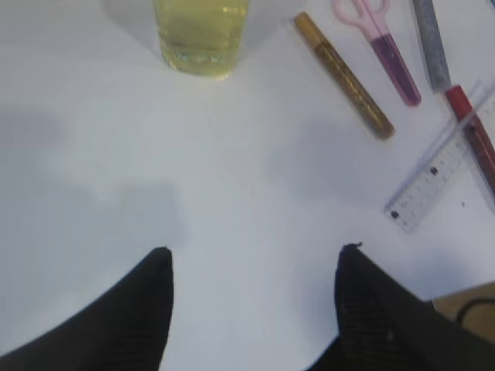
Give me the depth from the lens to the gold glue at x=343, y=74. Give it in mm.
approximately 314 millimeters
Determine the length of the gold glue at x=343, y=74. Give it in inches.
approximately 5.0 inches
